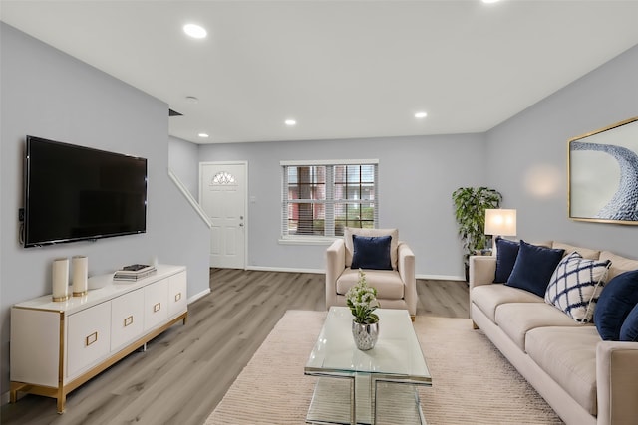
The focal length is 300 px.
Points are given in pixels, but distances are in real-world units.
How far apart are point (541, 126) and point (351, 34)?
8.58 ft

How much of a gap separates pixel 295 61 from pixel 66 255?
7.78 ft

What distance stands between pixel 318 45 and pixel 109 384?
2858 mm

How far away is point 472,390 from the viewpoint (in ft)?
6.57

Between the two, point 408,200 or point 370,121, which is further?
point 408,200

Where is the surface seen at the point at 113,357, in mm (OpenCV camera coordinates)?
(-1551, 1097, 2244)

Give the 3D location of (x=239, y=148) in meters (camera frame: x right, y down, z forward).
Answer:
(-1.50, -1.21, 5.65)

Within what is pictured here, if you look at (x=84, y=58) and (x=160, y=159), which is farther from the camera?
(x=160, y=159)

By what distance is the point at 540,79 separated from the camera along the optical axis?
9.07 ft

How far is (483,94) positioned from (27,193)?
4.01 m

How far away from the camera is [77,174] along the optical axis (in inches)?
91.2

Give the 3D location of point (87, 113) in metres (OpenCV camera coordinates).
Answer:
(-1.94, -0.83, 2.50)

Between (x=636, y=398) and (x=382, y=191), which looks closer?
(x=636, y=398)

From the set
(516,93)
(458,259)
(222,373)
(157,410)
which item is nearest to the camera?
(157,410)

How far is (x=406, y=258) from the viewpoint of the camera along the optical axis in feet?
10.3

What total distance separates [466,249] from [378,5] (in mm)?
4181

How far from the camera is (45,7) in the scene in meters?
1.79

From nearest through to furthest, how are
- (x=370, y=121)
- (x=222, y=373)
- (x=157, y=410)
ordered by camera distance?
1. (x=157, y=410)
2. (x=222, y=373)
3. (x=370, y=121)

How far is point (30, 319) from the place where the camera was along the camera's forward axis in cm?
189

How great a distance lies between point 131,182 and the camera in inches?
113

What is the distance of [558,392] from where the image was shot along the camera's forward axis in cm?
166

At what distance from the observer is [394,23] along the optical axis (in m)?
1.92

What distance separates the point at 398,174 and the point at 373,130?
0.90 m
